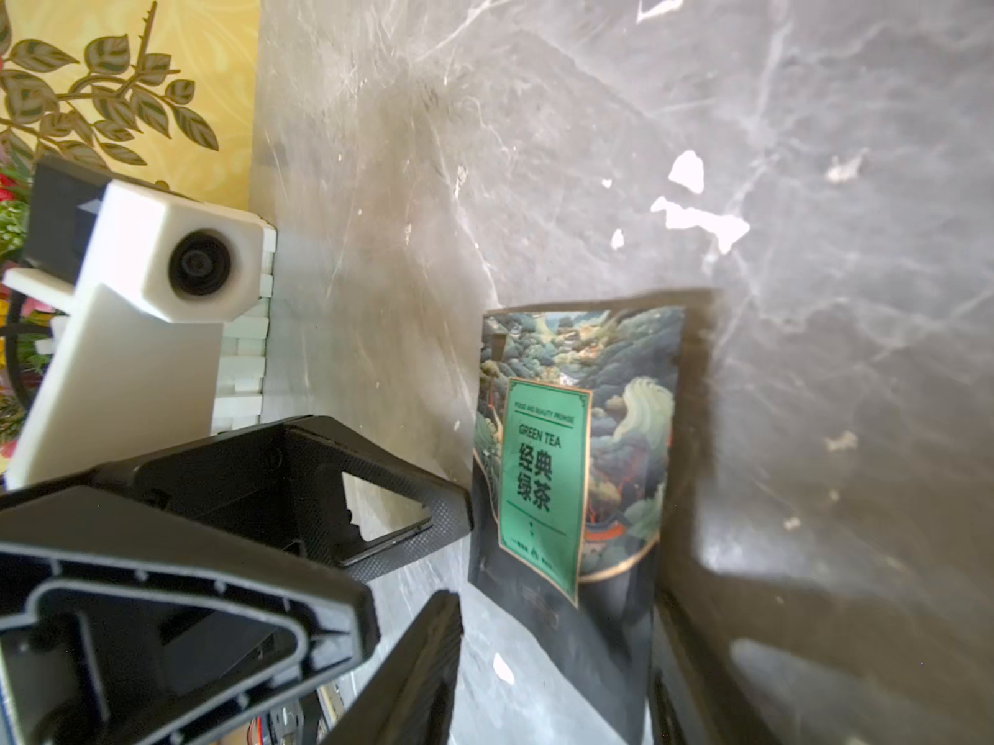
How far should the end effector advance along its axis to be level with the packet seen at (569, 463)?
Estimated 2.7 cm.
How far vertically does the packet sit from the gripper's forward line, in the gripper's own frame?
Approximately 1.9 cm up.
